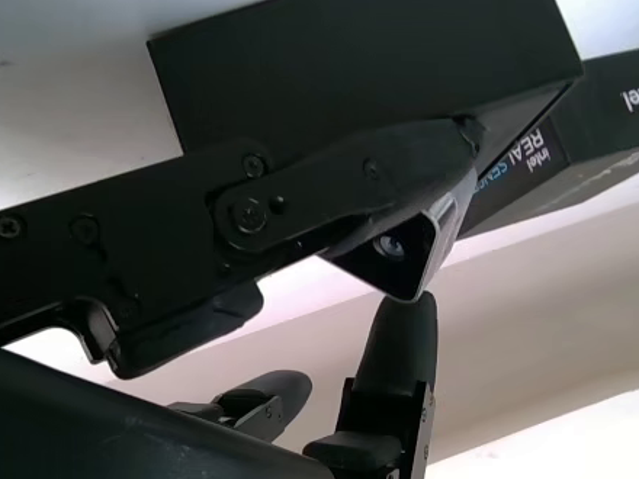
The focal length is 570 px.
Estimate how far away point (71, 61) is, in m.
0.124
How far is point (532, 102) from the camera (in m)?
0.135
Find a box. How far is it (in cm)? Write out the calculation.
Pixel: (357, 44)
Endpoints: (161, 88), (567, 36)
Apparent size = √((567 − 161)² + (88 − 36)²) = 409 px
Physical size ≈ 9.5 cm
Depth = focal length × physical size / apparent size = 570 × 9.5 / 409 = 13.2 cm
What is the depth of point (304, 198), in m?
0.093
